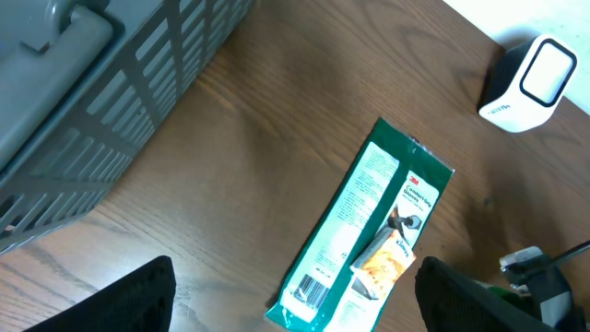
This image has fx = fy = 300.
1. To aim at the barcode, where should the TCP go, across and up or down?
1.6cm right and 22.4cm down.
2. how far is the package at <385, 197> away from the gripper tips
33.2cm.
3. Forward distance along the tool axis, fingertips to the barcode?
18.5cm.
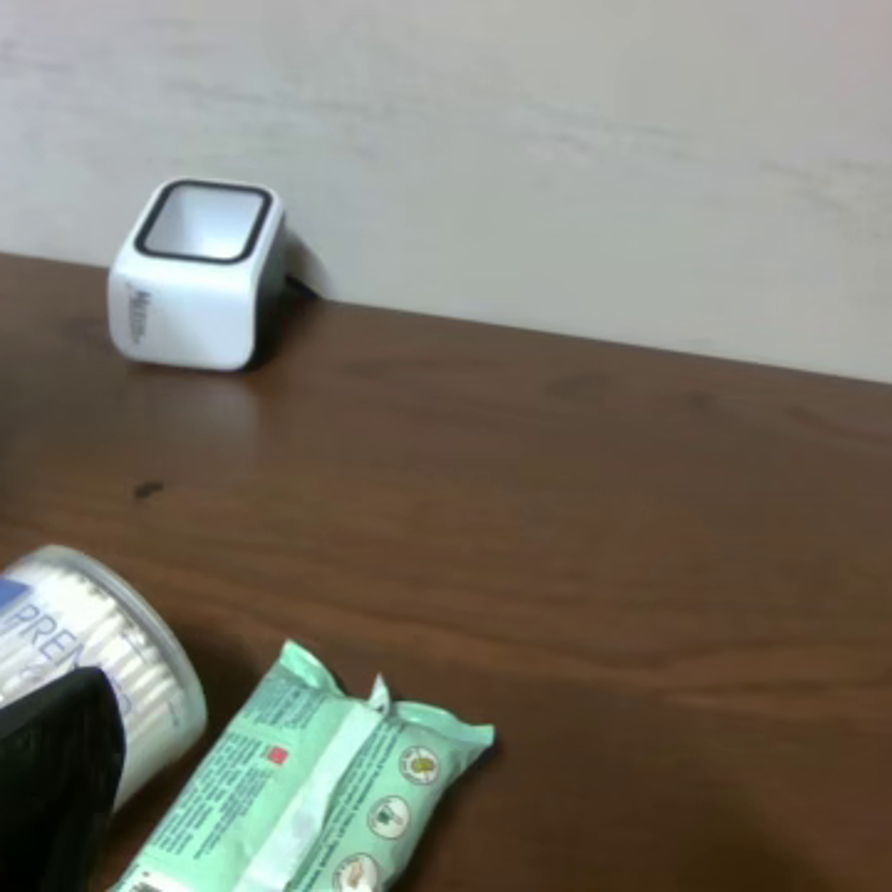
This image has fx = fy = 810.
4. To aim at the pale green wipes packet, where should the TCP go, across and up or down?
6.1cm left and 11.8cm down.
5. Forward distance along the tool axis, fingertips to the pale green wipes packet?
8.9cm.
